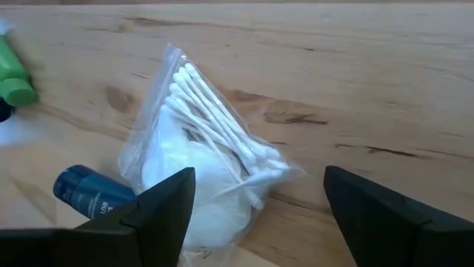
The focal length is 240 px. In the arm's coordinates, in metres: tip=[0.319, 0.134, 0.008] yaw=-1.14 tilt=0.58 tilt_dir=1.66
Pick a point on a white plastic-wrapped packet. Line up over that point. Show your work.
White plastic-wrapped packet: at (204, 155)
Spot straight below the gripper: (269, 171)
Gap right in the picture ≈ -0.035 m
Gap up in the picture ≈ 0.004 m
Picture right, in the arm's axes = (cos(yaw), sin(yaw)) = (cos(-1.14), sin(-1.14)) = (0.418, -0.909)
Picture up, in the arm's axes = (-sin(yaw), cos(yaw)) = (0.909, 0.418)
Move = gap right × picture right + gap up × picture up = -0.035 × (0.418, -0.909) + 0.004 × (0.909, 0.418) = (-0.011, 0.033) m
Goal = tip + move = (0.319, 0.134) + (-0.011, 0.033) = (0.308, 0.167) m
Distance to move = √((-0.011)² + 0.033²) = 0.035 m
Lined up to begin with (within 0.02 m)? 0.035 ≥ 0.02, so no
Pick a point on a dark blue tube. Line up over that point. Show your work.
Dark blue tube: at (88, 194)
Spot straight below the gripper: (269, 171)
Gap right in the picture ≈ -0.121 m
Gap up in the picture ≈ -0.031 m
Picture right, in the arm's axes = (cos(yaw), sin(yaw)) = (cos(-1.14), sin(-1.14)) = (0.418, -0.909)
Picture up, in the arm's axes = (-sin(yaw), cos(yaw)) = (0.909, 0.418)
Move = gap right × picture right + gap up × picture up = -0.121 × (0.418, -0.909) + (-0.031) × (0.909, 0.418) = (-0.079, 0.097) m
Goal = tip + move = (0.319, 0.134) + (-0.079, 0.097) = (0.240, 0.231) m
Distance to move = √((-0.079)² + 0.097²) = 0.125 m
Lined up to begin with (within 0.02 m)? 0.125 ≥ 0.02, so no
